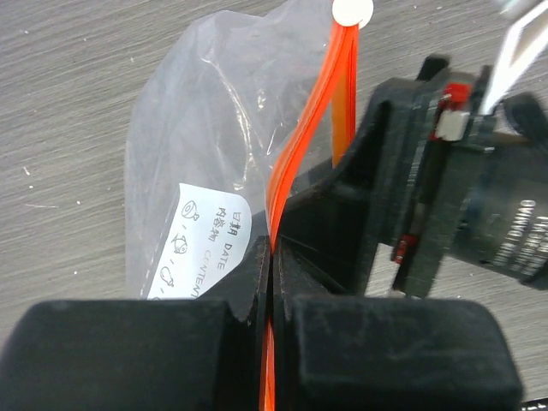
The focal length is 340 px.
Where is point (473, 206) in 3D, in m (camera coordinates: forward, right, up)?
(0.122, 0.073, 0.000)

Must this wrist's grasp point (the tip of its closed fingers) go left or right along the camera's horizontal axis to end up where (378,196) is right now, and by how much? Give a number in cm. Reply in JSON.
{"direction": "right", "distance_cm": 3.6}

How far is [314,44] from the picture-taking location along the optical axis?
317 mm

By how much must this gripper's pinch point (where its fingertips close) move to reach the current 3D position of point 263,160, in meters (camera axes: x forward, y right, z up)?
(0.174, -0.008, 0.062)

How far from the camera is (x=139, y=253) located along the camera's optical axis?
337mm

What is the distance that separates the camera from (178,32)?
33.2 centimetres

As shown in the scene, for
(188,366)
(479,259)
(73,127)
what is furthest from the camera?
(73,127)

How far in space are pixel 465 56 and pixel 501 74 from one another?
0.802ft

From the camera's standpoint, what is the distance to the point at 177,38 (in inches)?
13.06

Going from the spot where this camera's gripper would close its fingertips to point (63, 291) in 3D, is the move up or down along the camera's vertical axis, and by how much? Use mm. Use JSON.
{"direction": "down", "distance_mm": 71}

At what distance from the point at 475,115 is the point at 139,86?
319 millimetres

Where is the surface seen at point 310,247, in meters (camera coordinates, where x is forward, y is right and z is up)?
(0.147, 0.016, -0.017)

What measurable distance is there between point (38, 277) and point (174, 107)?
22.9cm

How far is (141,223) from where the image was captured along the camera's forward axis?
337 millimetres

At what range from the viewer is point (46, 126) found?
1.136 feet

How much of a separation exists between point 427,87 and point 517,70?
0.112 ft

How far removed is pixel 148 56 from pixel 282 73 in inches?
5.39

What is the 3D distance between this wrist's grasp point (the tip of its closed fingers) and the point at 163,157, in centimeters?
22.3

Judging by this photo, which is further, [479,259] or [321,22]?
[321,22]

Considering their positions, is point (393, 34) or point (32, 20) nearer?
point (393, 34)

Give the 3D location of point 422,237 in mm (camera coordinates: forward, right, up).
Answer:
(125, 56, -11)

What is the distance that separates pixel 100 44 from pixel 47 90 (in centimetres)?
7.4

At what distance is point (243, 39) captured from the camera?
0.323 metres

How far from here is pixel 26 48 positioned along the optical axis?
0.347 m

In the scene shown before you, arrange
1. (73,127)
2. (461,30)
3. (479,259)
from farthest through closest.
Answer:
1. (73,127)
2. (461,30)
3. (479,259)

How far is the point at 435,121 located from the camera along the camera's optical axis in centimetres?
10.6
